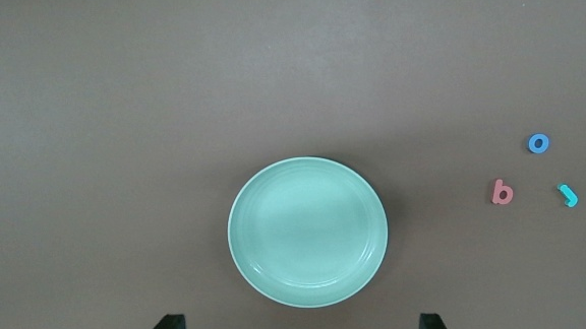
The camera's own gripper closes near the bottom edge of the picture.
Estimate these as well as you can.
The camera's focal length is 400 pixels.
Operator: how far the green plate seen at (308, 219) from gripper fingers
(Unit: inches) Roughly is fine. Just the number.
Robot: 13
